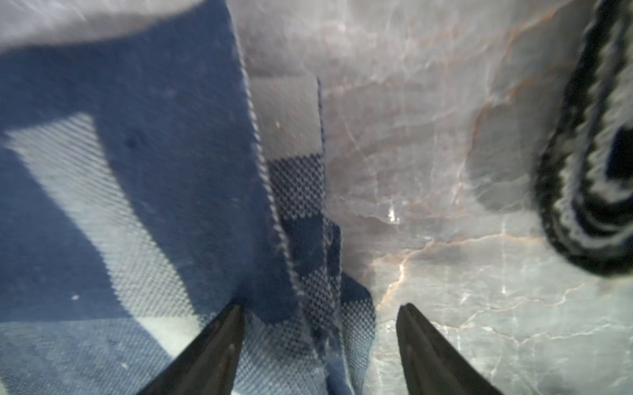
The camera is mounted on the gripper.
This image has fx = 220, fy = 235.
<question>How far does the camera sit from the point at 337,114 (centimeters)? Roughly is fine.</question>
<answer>10cm</answer>
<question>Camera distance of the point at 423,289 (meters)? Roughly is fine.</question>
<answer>0.12m</answer>
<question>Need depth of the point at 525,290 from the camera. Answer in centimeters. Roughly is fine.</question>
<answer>12cm</answer>
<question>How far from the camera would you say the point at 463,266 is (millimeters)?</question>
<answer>117mm</answer>
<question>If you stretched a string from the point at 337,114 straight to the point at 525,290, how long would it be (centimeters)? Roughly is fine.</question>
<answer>13cm</answer>
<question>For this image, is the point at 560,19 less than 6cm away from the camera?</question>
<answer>No</answer>
